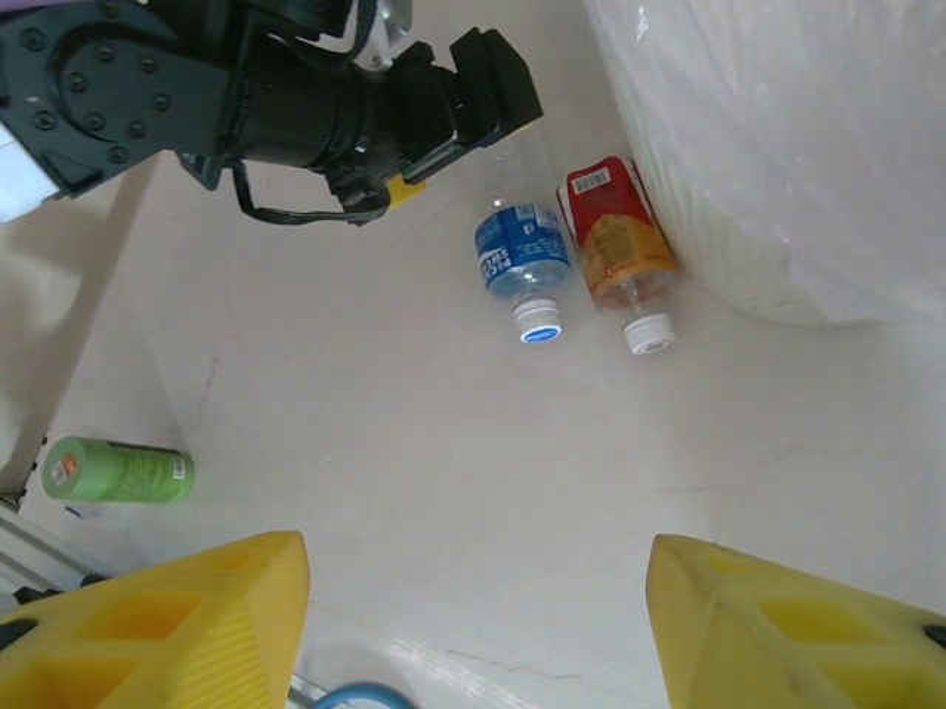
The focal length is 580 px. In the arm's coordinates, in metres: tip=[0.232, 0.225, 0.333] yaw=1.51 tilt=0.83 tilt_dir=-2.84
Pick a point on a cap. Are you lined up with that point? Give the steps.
Cap: pixel (648, 333)
Where the gripper would land if lowered vertically: (650, 537)
Error right in the picture ≈ 0.012 m
Error up in the picture ≈ 0.126 m
Picture right, in the arm's axes = (cos(yaw), sin(yaw)) = (cos(1.51), sin(1.51)) = (0.061, 0.998)
Picture up, in the arm's axes = (-sin(yaw), cos(yaw)) = (-0.998, 0.061)
Move = error right · picture right + error up · picture up = 0.012 · (0.061, 0.998) + 0.126 · (-0.998, 0.061) = (-0.125, 0.020) m
New position = tip + move = (0.232, 0.225) + (-0.125, 0.020) = (0.107, 0.245) m
Length of the move = √((-0.125)² + 0.020²) = 0.127 m
Lined up (within 0.02 m)? 0.127 ≥ 0.02, so no
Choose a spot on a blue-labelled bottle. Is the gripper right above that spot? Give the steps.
Blue-labelled bottle: pixel (521, 244)
Where the gripper would land if lowered vertically: (650, 537)
Error right in the picture ≈ -0.065 m
Error up in the picture ≈ 0.192 m
Picture right, in the arm's axes = (cos(yaw), sin(yaw)) = (cos(1.51), sin(1.51)) = (0.061, 0.998)
Picture up, in the arm's axes = (-sin(yaw), cos(yaw)) = (-0.998, 0.061)
Move = error right · picture right + error up · picture up = -0.065 · (0.061, 0.998) + 0.192 · (-0.998, 0.061) = (-0.196, -0.053) m
New position = tip + move = (0.232, 0.225) + (-0.196, -0.053) = (0.036, 0.172) m
Length of the move = √((-0.196)² + (-0.053)²) = 0.203 m
Lined up (within 0.02 m)? 0.203 ≥ 0.02, so no
